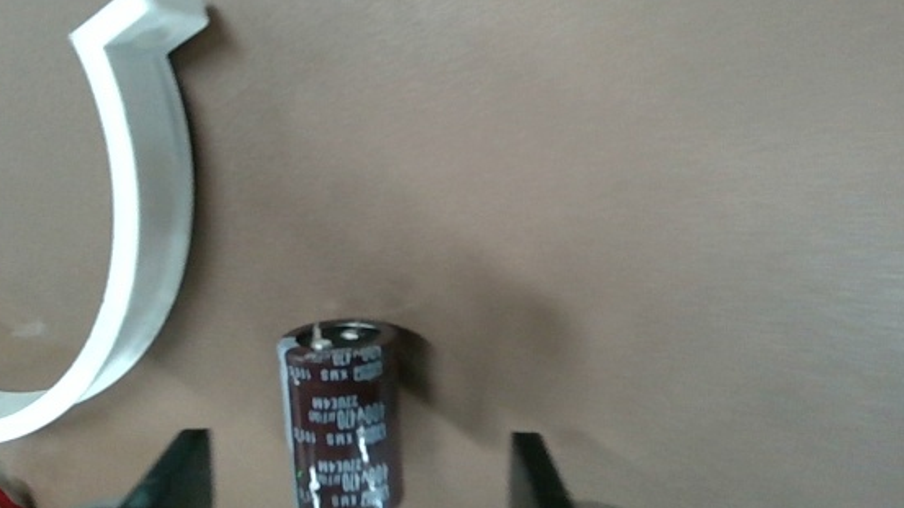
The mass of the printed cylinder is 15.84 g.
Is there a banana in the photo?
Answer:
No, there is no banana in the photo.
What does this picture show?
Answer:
A dark brown cylindrical capacitor with pale printing sits on a plain tan surface near a curved white object, with two dark gripper tips at the bottom edge.
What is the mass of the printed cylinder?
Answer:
The mass of the printed cylinder is 15.84 g.
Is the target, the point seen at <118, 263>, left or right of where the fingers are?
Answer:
Left.
